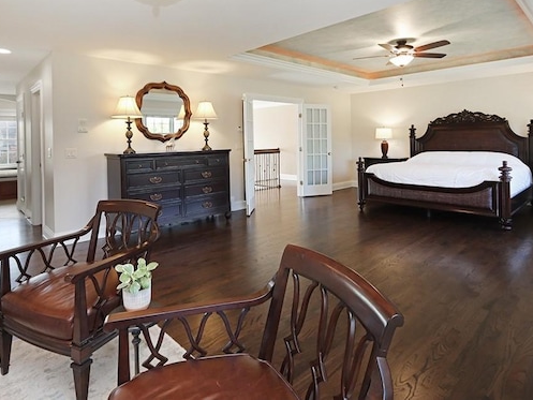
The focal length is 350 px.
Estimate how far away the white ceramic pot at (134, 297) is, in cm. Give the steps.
Edges: (122, 299), (151, 299)
True size: about 12.3 cm
Size in the image = 151 - 122 = 29 px
Depth = focal length * true size / size in the image = 350 * 12.3 / 29 = 148.4 cm
